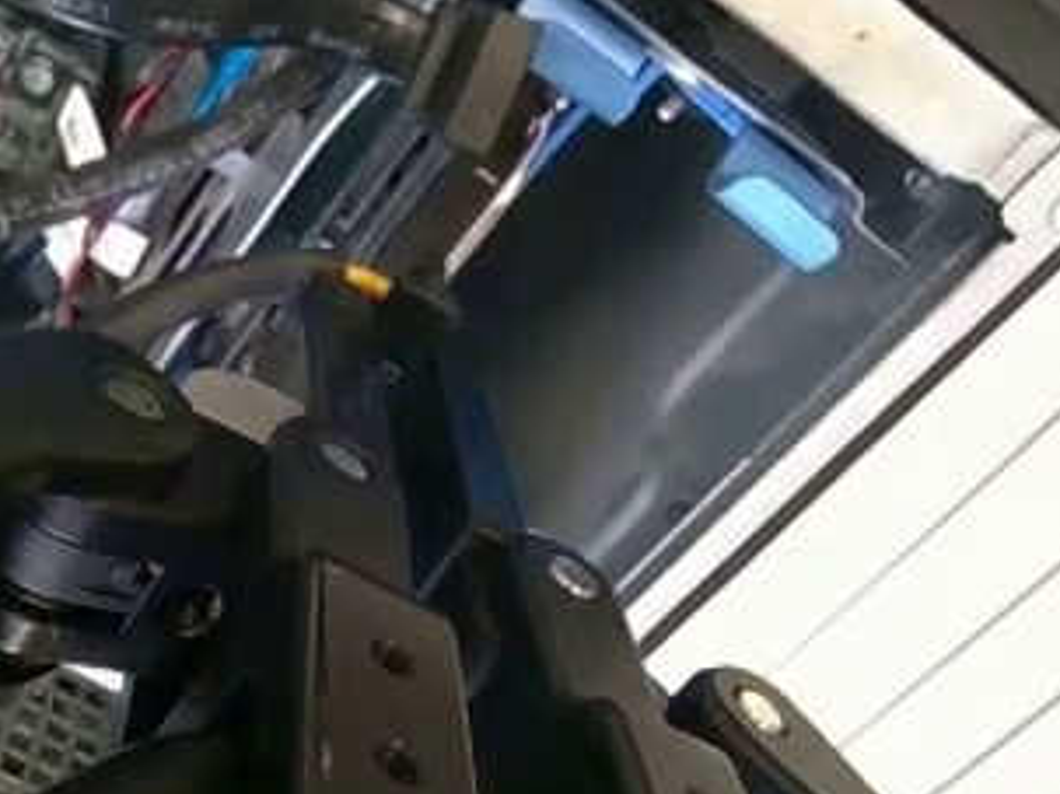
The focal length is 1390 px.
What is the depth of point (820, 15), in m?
0.14
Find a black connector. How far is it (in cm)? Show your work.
Pixel: (467, 92)
Edges: (453, 144), (498, 8)
Size in pixels = √((498 - 453)² + (144 - 8)²) = 143 px
Real size ≈ 1.4 cm
Depth = focal length · real size / size in pixels = 1390 · 1.4 / 143 = 13.6 cm
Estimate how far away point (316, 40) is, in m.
0.13
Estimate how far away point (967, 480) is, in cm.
36.6
